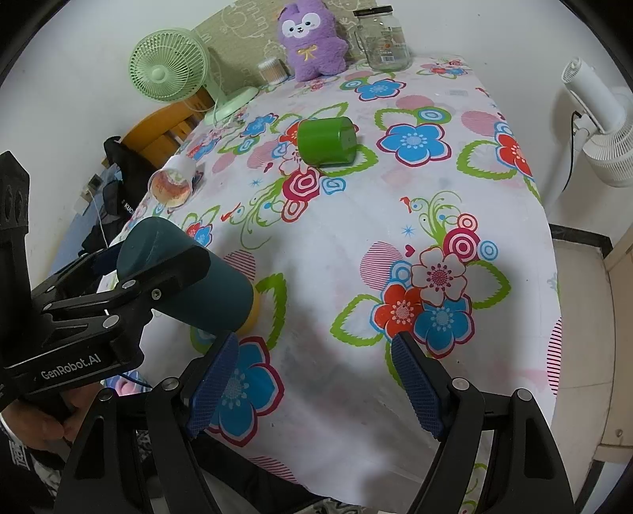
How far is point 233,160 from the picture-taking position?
0.339m

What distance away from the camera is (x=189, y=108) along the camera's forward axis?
0.601 meters

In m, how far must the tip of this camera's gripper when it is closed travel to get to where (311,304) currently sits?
0.052

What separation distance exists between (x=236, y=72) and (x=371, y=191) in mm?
647

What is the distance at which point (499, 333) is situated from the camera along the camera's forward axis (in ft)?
0.390

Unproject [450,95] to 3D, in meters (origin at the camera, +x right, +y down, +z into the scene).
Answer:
(0.193, -0.248, 0.238)

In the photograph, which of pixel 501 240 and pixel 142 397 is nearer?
pixel 142 397

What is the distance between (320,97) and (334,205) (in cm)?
27.6

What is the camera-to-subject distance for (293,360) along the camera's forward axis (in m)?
0.165

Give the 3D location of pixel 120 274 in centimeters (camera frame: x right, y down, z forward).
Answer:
(-11.7, 0.3, 11.3)

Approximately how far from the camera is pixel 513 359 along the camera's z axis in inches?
4.21

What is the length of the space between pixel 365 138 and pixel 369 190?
88 mm

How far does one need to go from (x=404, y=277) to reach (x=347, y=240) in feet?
0.187

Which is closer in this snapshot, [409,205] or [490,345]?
[490,345]

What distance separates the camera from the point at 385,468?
0.355ft

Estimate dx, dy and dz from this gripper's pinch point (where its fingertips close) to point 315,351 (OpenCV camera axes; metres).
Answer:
(0.000, 0.019, 0.033)

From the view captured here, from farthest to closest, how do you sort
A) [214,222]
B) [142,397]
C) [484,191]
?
[214,222] → [484,191] → [142,397]

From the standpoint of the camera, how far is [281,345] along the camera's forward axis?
174mm

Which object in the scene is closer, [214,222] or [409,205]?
[409,205]

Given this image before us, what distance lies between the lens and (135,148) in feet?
2.638

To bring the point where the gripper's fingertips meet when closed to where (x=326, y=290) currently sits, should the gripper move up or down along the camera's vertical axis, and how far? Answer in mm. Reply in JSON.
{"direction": "up", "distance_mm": 22}

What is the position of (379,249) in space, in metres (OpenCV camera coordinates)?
(0.049, -0.016, 0.179)

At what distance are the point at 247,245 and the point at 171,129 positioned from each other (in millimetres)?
844

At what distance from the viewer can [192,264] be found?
4.53 inches

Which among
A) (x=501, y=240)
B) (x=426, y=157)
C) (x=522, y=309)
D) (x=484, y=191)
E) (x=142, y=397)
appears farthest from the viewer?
(x=426, y=157)

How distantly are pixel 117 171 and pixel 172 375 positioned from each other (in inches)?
42.51

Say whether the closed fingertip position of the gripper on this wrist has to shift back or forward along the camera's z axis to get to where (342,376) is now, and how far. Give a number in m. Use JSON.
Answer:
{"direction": "forward", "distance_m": 0.019}
